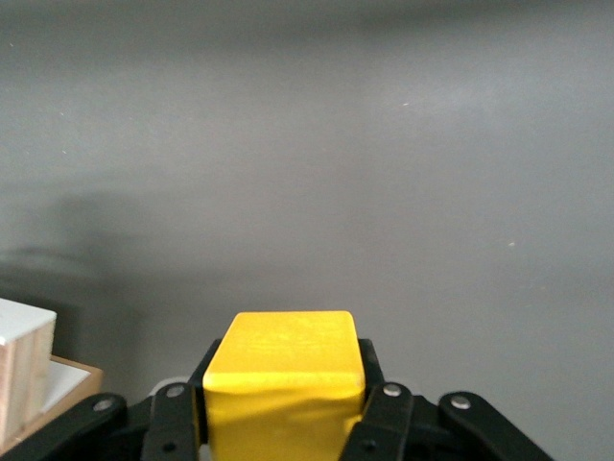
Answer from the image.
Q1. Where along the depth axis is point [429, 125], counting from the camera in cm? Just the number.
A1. 52.1

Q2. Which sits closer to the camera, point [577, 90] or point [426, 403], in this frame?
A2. point [426, 403]

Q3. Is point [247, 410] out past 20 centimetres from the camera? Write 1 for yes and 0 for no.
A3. 0

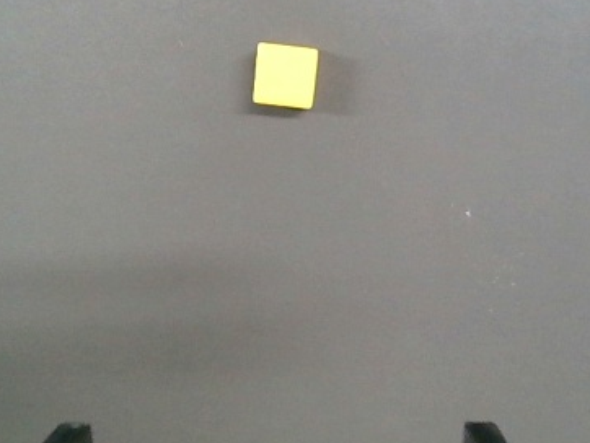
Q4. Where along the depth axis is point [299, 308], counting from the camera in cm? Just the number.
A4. 63.4

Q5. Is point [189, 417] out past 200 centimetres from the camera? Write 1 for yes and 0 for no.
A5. 0

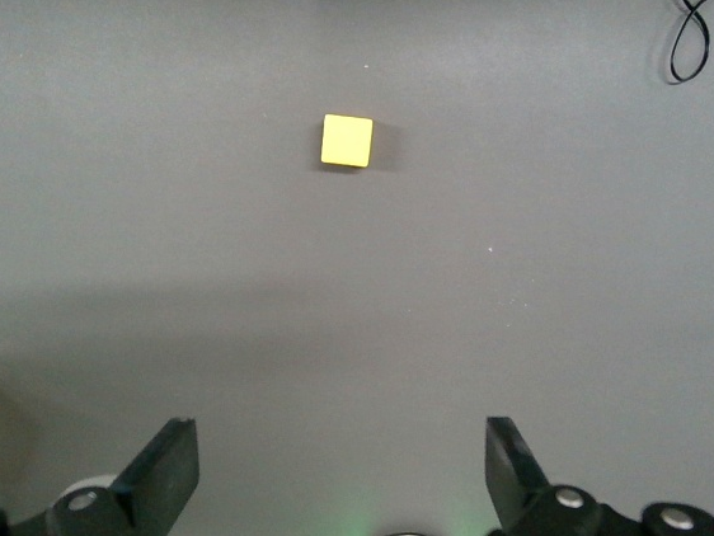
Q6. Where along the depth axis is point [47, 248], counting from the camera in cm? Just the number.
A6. 62.4

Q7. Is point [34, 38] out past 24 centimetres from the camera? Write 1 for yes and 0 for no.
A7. 1

